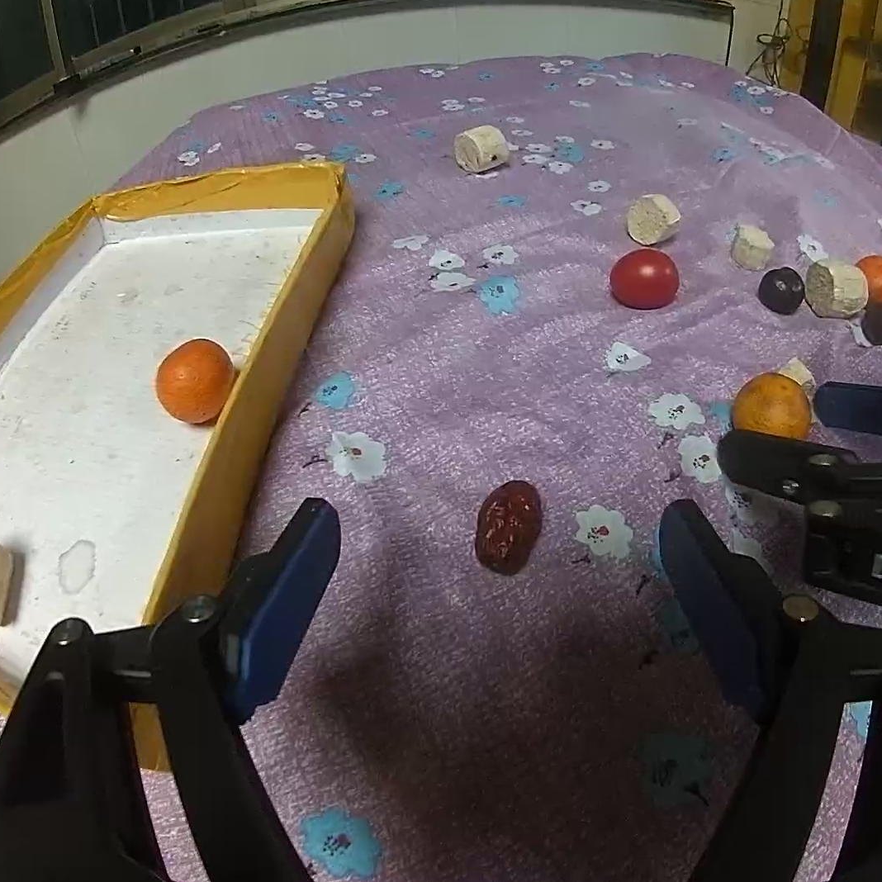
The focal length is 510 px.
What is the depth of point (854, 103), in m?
1.007
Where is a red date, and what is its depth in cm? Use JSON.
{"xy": [512, 512], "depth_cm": 14.6}
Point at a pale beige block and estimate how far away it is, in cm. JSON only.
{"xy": [833, 285], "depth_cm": 21.7}
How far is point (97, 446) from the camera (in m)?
0.170
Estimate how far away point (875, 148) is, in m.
0.403
